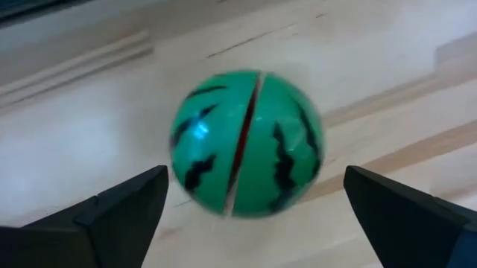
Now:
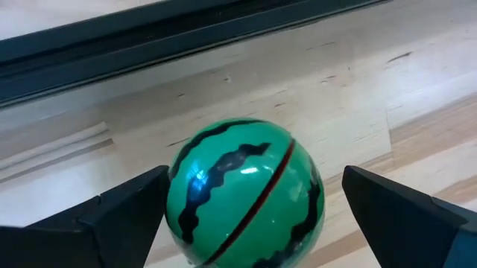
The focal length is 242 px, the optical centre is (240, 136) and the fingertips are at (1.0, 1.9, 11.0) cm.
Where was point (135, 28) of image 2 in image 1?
out of view
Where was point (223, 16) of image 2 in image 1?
out of view
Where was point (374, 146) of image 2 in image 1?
[417, 65]
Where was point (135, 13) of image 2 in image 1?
out of view
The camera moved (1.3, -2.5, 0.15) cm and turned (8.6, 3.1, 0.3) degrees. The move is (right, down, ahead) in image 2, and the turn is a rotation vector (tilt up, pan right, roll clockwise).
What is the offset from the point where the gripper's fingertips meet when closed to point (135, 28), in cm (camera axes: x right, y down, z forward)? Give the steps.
Match in image 1: out of view, so can't triangulate
Depth ~ 9.1 cm
Right of the camera = (x - centre x) * depth / focal length = (135 - 240) * 9.1 / 242 = -3.9 cm
Down from the camera = (y - centre y) * depth / focal length = (28 - 136) * 9.1 / 242 = -4.1 cm
From the fingertips = (right, down, depth) - fingertips = (-3.9, -4.1, 9.1) - (1.0, 1.9, 11.0) = (-4.9, -6.0, -1.9) cm
Between the fingers? no
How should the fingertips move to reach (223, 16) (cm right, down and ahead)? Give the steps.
Match in image 1: out of view, so can't triangulate
Depth ~ 9.9 cm
Right of the camera = (x - centre x) * depth / focal length = (223 - 240) * 9.9 / 242 = -0.7 cm
Down from the camera = (y - centre y) * depth / focal length = (16 - 136) * 9.9 / 242 = -4.9 cm
From the fingertips = (right, down, depth) - fingertips = (-0.7, -4.9, 9.9) - (1.0, 1.9, 11.0) = (-1.7, -6.8, -1.1) cm
Between the fingers? no
